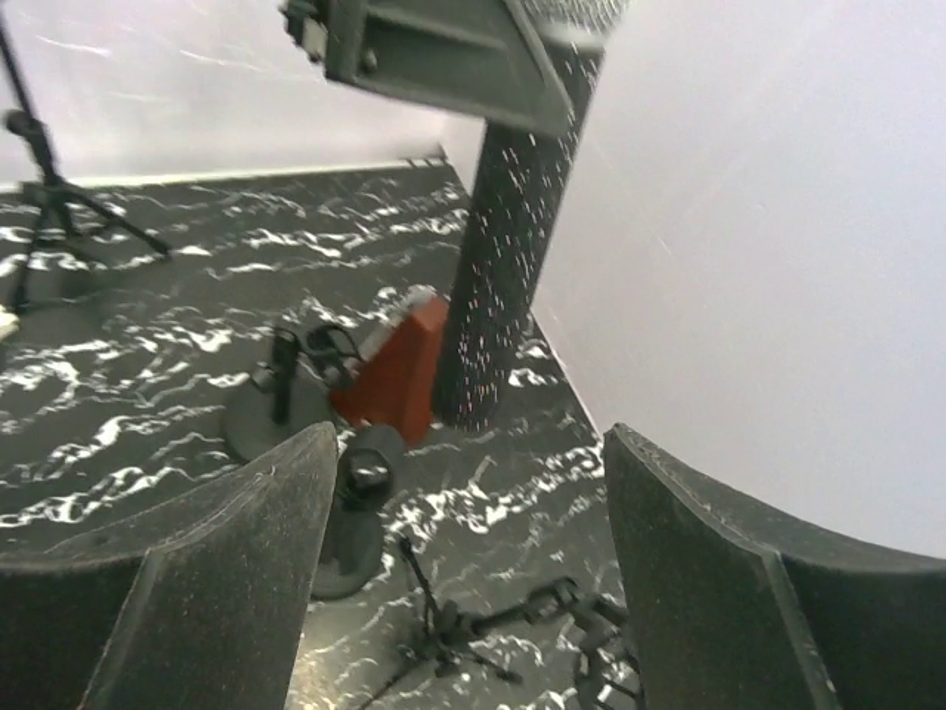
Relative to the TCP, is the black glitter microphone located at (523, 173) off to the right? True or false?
true

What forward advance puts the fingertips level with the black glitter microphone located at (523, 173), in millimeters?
around 123 millimeters

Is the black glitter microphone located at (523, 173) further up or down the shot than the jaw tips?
up

